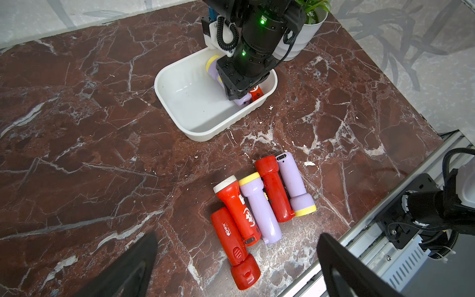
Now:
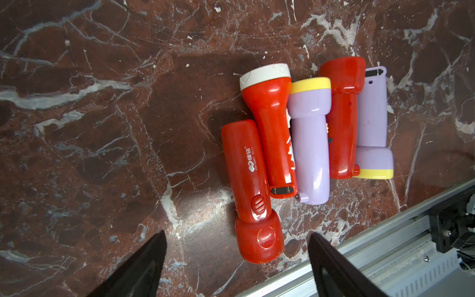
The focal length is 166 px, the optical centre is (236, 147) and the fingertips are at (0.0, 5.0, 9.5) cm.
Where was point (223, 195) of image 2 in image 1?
[222, 254]
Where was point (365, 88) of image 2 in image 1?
[281, 166]
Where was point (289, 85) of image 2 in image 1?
[237, 183]
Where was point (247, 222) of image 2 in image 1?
[235, 265]
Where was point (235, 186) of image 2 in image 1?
[224, 246]
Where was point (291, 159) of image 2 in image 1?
[249, 220]
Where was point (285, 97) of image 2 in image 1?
[236, 190]
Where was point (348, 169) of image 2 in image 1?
[287, 214]
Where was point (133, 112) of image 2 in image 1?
[166, 223]
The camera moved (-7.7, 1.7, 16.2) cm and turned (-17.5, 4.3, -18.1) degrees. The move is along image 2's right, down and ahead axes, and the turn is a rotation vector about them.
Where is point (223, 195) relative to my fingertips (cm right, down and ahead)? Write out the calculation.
Match in image 1: (222, 254)
Lens distortion: small, but non-square pixels can throw off triangulation
Depth ≈ 18.1 cm
Right of the camera ≈ -1.3 cm
Down from the camera ≈ 4.9 cm
Offset = (right, down, depth) - fingertips = (-1.3, 4.9, 18.1) - (0.0, 5.0, 9.5) = (-1.3, -0.1, 8.6) cm
Between the fingers? no
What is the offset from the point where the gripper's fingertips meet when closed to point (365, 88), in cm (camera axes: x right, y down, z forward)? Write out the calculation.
Match in image 1: (281, 166)
Lens distortion: small
With the camera's turn undone = (281, 166) rotated by (17.5, -4.3, 18.1) degrees = (268, 127)
Parallax in x = 268 - 365 = -97 px
Pixels from centre = 268 - 236 = 32 px
Depth = (focal length * move right - pixels from centre * move ahead) / parallax = (166 * (-7.7) - 32 * 16.2) / (-97) = (-1278.2 - 518.4) / (-97) = -1796.6 / (-97) = 18.5 cm
Right of the camera ≈ 14.4 cm
Down from the camera ≈ -6.2 cm
Offset = (right, down, depth) - fingertips = (14.4, -6.2, 18.5) - (0.0, 5.0, 9.5) = (14.4, -11.2, 9.0) cm
Between the fingers? no
